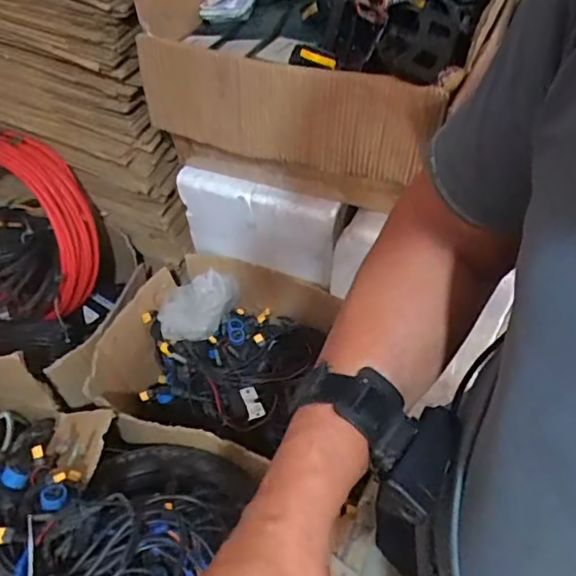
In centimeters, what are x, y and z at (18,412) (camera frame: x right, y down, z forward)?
(-50.6, 23.4, 106.4)

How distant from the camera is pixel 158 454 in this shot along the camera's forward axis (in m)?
0.896

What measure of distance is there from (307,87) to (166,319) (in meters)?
0.527

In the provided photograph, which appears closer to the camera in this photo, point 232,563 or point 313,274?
point 232,563

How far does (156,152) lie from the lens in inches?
38.21

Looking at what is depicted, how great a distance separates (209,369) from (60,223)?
14.74 inches

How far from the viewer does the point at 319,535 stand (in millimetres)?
313

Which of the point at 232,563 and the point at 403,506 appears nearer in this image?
the point at 232,563

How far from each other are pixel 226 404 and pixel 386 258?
0.732 m

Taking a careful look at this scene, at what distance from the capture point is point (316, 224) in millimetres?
921

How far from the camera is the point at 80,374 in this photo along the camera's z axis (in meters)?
1.022

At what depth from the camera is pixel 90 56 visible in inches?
32.22

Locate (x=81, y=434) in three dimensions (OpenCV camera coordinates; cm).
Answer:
(-31.8, 22.6, 87.5)

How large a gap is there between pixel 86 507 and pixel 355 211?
563mm

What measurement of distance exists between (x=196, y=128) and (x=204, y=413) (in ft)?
1.699

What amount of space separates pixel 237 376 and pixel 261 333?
103 mm

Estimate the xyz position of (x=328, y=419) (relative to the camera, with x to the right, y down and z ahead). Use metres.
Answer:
(0.023, 0.077, 0.332)

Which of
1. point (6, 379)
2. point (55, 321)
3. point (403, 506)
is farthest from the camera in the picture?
point (55, 321)

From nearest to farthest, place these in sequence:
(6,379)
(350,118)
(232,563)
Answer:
(232,563) → (350,118) → (6,379)

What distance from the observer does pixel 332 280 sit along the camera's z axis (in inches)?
38.21

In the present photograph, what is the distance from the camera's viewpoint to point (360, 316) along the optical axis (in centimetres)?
35.8

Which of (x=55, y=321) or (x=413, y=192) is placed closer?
(x=413, y=192)

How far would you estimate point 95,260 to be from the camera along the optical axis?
1.067 metres
